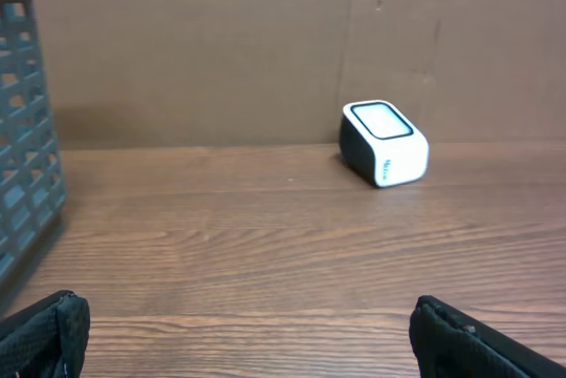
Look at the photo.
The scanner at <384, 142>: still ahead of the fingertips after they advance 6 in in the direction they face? Yes.
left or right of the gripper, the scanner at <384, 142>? Right.
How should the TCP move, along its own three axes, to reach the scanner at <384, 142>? Right 7.4 in, then down 2.9 in, then forward 14.8 in.
